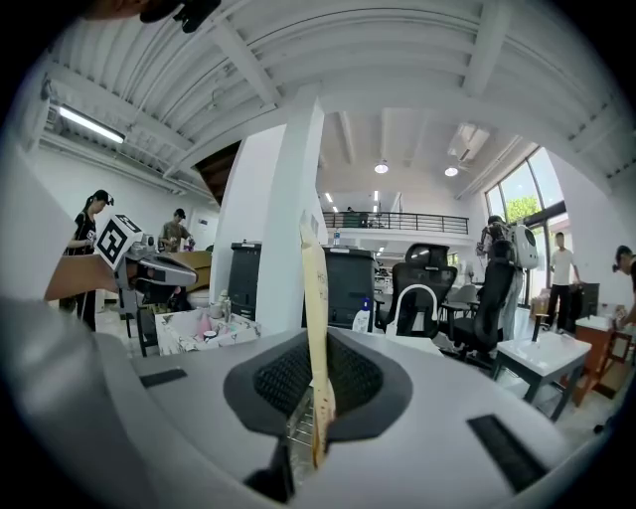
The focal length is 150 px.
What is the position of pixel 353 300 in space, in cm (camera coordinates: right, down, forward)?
(23.0, 32.7, 101.1)

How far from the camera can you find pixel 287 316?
0.811 metres

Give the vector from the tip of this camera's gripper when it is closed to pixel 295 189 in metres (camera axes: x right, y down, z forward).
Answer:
(-0.142, -0.441, 0.746)

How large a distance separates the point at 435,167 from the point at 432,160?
40.7 centimetres

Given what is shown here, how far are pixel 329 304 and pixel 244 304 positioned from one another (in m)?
0.757

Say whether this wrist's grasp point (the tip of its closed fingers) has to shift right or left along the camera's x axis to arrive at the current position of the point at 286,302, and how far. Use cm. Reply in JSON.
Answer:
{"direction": "left", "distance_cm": 18.0}

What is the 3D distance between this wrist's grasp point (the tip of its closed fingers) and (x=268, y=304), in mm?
808

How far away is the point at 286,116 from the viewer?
1.168 metres

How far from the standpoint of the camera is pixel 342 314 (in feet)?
3.305

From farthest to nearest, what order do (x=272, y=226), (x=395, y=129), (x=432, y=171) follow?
(x=432, y=171)
(x=395, y=129)
(x=272, y=226)

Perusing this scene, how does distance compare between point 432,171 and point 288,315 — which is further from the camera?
point 432,171

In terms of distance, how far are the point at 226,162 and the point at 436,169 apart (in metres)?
6.638

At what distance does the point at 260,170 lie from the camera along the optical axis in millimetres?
1693

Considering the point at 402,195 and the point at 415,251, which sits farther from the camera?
the point at 402,195

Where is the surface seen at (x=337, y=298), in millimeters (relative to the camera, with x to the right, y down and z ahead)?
(119, 314, 1025)

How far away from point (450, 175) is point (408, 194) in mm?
1854

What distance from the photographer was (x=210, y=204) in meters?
3.569

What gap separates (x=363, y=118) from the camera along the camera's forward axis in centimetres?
365.2

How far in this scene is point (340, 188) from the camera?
6.304 m

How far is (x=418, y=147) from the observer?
3830mm

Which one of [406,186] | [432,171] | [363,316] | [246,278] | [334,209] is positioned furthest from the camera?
[334,209]

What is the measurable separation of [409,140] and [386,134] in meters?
0.815

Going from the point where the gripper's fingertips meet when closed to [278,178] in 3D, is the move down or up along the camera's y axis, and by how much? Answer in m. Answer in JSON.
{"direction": "up", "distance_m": 0.543}

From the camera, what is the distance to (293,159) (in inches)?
34.81

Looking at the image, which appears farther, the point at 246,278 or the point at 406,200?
the point at 406,200

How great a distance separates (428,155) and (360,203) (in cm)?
341.3

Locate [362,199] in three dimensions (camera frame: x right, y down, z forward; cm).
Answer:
(191.0, -250.5, 650.0)
